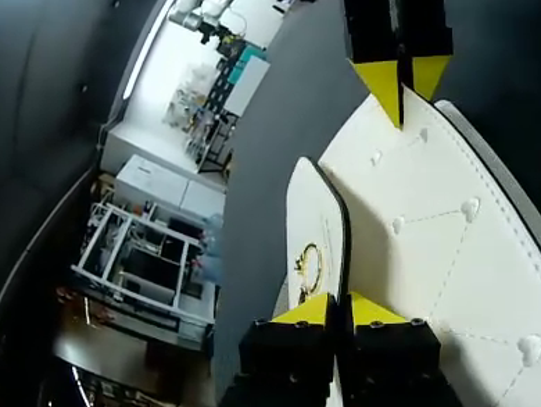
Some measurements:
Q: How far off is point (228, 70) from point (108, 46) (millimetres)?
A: Roughly 2478 millimetres in a straight line.
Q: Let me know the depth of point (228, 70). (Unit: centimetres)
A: 487.5 centimetres or so.
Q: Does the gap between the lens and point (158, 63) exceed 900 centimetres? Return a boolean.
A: false
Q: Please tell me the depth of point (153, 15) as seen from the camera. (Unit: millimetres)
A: It's 4239 millimetres away.
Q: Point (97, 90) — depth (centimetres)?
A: The camera is 476.7 centimetres from point (97, 90).
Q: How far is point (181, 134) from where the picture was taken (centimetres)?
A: The depth is 570.3 centimetres.
